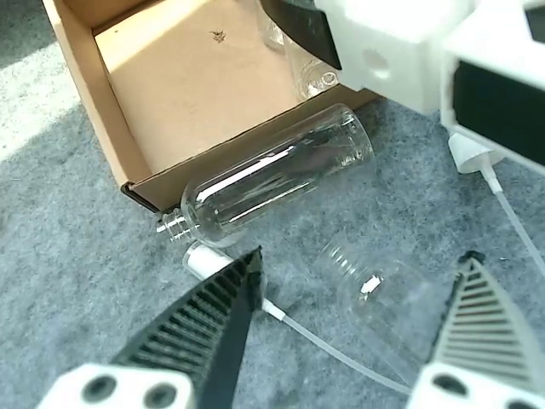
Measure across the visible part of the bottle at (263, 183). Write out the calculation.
Physical size ≈ 10.8 cm
Endpoints: (169, 232), (365, 132)
Size in the image = √((365 - 169)² + (232 - 132)²) = 220 px
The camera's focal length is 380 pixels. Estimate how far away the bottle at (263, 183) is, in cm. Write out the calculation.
Depth = focal length · physical size / size in the image = 380 · 10.8 / 220 = 18.7 cm
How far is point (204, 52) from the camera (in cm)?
24.7
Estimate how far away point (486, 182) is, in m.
0.20
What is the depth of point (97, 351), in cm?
20.1
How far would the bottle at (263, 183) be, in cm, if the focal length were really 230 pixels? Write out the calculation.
Depth = focal length · physical size / size in the image = 230 · 10.8 / 220 = 11.3 cm
